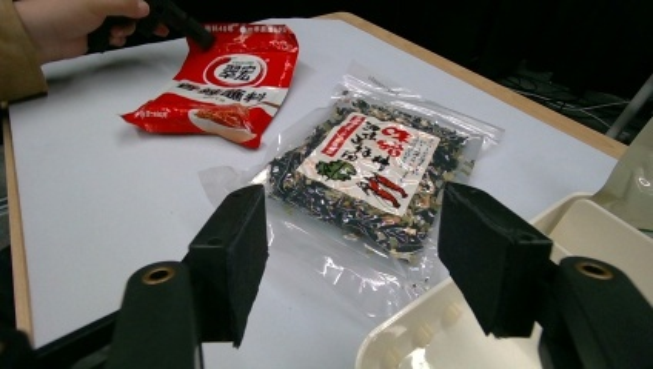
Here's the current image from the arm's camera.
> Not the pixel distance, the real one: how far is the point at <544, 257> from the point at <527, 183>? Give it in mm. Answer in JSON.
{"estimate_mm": 290}
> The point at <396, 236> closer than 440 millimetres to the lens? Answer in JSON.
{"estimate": true}
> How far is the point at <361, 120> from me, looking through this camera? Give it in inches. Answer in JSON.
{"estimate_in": 14.0}
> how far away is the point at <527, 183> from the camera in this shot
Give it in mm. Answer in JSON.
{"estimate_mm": 317}
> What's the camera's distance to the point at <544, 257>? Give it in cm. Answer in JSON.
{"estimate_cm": 6.8}
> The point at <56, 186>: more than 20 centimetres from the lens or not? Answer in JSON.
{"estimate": true}
